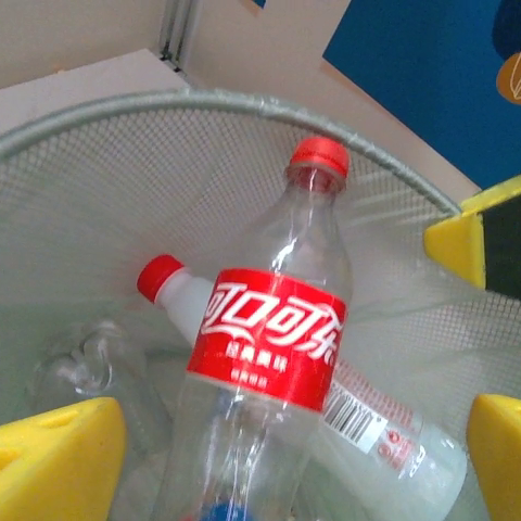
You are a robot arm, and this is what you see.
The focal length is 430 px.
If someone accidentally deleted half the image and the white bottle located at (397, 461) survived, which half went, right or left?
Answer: left
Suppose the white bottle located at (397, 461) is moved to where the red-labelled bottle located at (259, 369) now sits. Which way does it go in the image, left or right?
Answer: left
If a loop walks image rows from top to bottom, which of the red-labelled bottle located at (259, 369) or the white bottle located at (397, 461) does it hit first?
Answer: the red-labelled bottle
